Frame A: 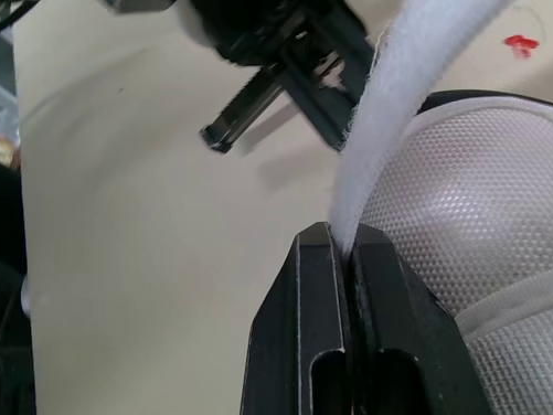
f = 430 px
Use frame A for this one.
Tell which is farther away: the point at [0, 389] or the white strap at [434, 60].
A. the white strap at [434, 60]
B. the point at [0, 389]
B
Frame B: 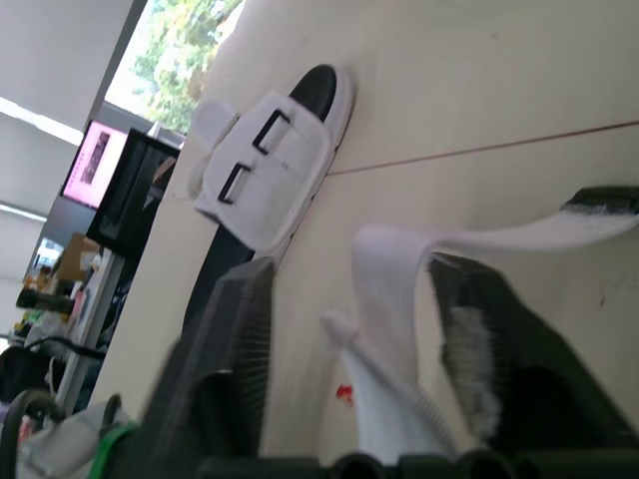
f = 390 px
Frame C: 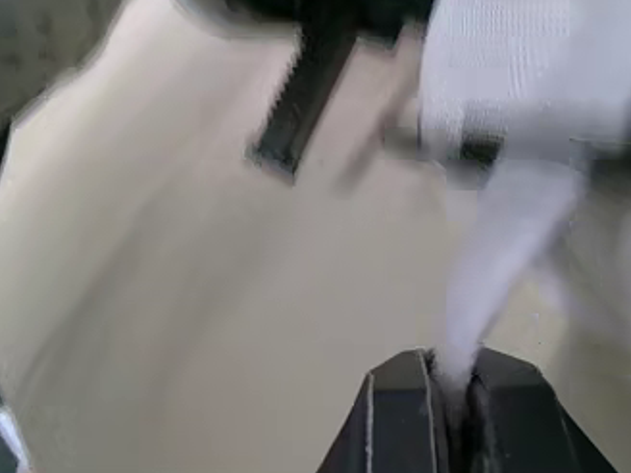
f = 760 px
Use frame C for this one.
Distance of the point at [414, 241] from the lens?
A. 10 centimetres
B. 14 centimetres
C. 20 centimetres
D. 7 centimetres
C
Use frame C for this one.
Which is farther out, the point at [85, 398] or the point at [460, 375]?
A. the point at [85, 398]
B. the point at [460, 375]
A
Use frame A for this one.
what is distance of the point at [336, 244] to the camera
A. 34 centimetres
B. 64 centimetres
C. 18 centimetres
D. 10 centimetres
D
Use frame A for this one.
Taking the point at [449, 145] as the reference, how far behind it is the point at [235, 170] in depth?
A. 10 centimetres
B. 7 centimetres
A
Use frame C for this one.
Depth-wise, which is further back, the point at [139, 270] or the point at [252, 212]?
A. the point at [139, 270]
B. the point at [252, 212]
A
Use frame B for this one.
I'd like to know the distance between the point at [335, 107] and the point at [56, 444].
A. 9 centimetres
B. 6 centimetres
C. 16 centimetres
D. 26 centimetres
D
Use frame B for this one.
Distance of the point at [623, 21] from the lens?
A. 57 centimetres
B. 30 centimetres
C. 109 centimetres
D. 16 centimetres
D
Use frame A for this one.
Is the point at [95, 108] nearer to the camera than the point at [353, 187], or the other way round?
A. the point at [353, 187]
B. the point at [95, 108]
A
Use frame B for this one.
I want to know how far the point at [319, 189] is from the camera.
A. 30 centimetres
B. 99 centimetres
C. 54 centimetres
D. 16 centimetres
A
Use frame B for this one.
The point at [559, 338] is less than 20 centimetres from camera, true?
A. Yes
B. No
A
